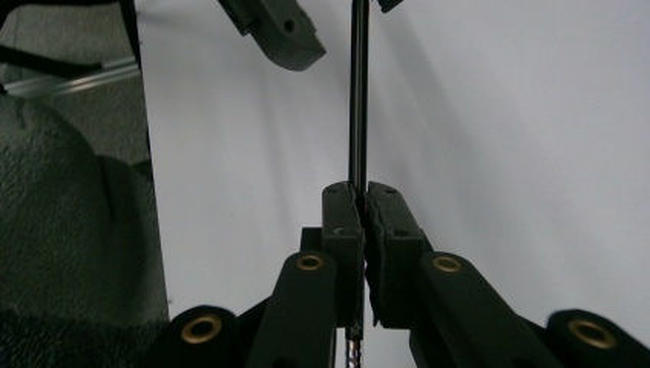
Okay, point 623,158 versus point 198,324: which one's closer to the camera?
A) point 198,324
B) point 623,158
A

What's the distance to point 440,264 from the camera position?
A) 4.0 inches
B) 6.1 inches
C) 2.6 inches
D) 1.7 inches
C

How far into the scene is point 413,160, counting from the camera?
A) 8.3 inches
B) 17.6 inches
A

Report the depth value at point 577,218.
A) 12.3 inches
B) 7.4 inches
B

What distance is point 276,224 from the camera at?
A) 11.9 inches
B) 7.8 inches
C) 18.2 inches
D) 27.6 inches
B

